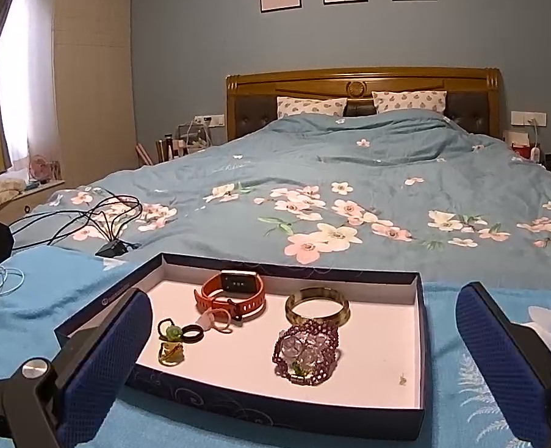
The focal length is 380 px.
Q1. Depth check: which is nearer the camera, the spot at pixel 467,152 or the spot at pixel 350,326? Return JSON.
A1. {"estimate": "spot at pixel 350,326"}

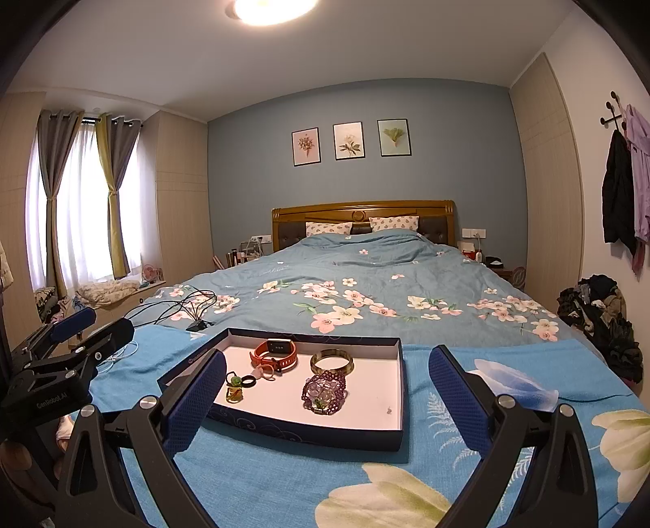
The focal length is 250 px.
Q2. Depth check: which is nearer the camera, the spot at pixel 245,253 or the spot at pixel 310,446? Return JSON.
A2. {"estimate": "spot at pixel 310,446"}

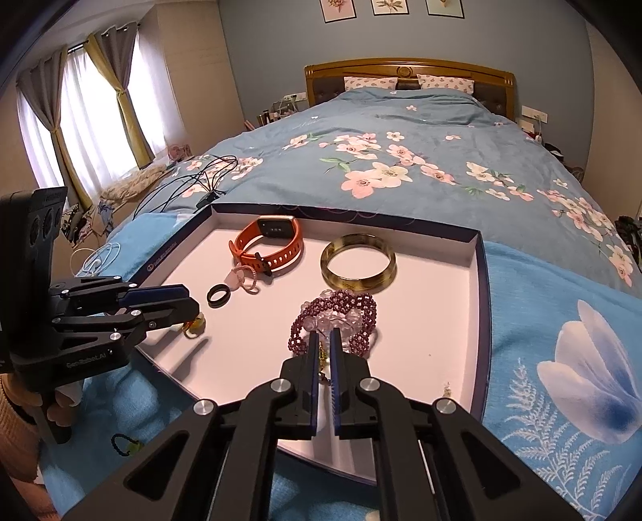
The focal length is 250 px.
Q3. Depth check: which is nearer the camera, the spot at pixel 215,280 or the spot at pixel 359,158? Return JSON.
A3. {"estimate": "spot at pixel 215,280"}

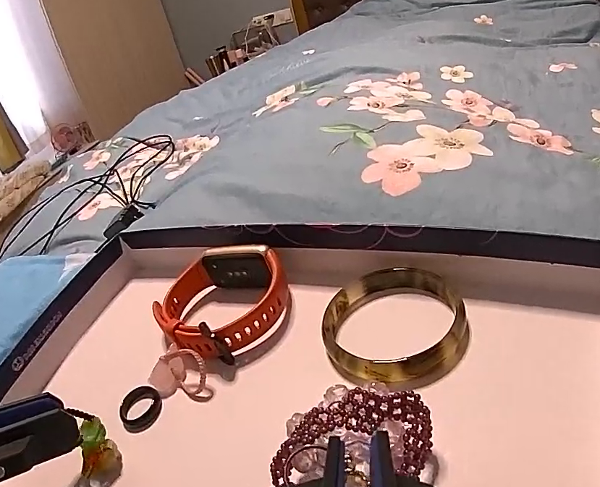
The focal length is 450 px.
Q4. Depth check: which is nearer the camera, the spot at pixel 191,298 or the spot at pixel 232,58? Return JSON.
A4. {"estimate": "spot at pixel 191,298"}

